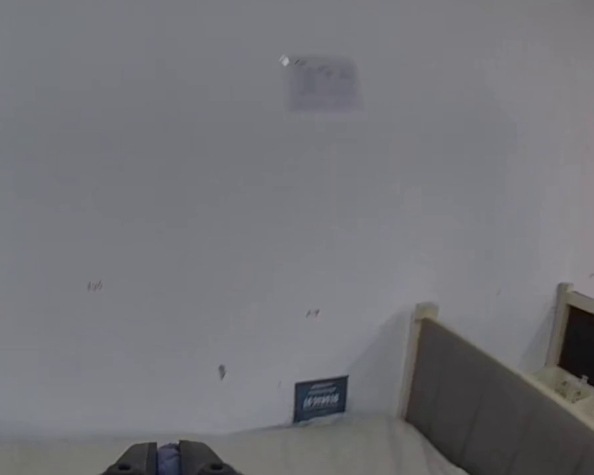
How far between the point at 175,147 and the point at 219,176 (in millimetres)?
138

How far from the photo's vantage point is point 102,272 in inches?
35.62

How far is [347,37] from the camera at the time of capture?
105.3cm

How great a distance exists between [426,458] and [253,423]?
529mm

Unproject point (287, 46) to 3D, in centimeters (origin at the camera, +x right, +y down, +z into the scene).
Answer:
(0.6, -53.6, 100.4)

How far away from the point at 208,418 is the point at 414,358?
656 mm

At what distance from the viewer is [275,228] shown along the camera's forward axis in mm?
1032

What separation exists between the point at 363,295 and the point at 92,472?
91.0 centimetres

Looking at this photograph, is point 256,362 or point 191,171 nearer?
point 191,171

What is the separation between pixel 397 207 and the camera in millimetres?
1133

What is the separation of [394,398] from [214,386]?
61.1 centimetres

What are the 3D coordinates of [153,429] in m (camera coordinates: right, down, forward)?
(-0.403, 0.578, 0.969)

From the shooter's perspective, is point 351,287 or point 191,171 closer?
point 191,171

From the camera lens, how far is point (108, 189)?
89.6 cm

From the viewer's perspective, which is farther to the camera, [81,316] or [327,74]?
[327,74]

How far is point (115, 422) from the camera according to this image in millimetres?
932

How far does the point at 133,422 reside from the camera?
0.949m

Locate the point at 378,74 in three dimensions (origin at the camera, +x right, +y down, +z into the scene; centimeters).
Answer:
(26.9, -48.1, 108.8)

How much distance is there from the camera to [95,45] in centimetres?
85.3

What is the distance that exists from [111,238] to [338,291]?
0.654 metres

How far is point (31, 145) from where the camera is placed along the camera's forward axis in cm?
82.3
